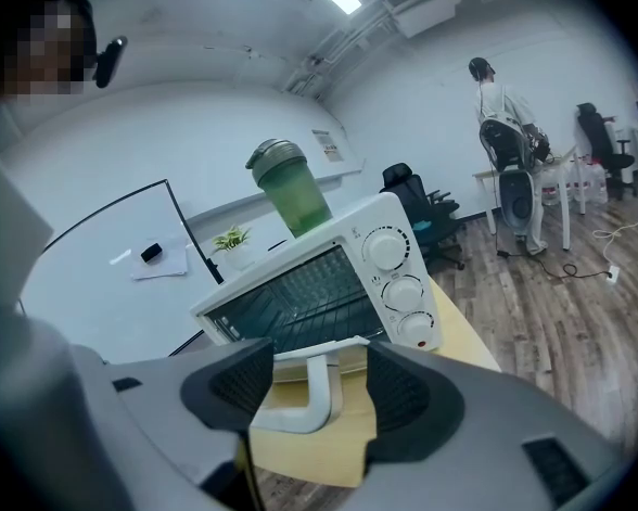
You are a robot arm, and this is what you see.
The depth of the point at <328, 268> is 0.473 m.
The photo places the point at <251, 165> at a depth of 0.218 m.
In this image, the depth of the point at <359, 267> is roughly 0.189 m.
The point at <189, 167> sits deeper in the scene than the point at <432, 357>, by 0.915 m.
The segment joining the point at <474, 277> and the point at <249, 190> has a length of 2.193 m.
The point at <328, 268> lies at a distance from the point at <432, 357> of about 0.418 m.
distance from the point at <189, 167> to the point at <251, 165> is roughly 1.277 m
